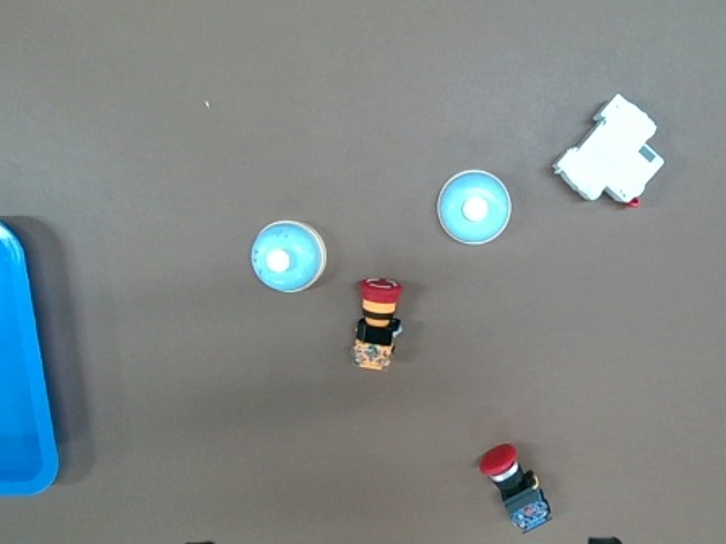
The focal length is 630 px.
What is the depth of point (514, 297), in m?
0.57
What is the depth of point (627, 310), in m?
0.57
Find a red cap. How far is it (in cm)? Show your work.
Location: (377, 288)
Opposite edges: (361, 290), (401, 290)
Size in pixels = 401 - 361 = 40 px
Actual size ≈ 3.5 cm
Distance = focal length * actual size / size in pixels = 630 * 3.5 / 40 = 55.1 cm
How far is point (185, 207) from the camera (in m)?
0.56
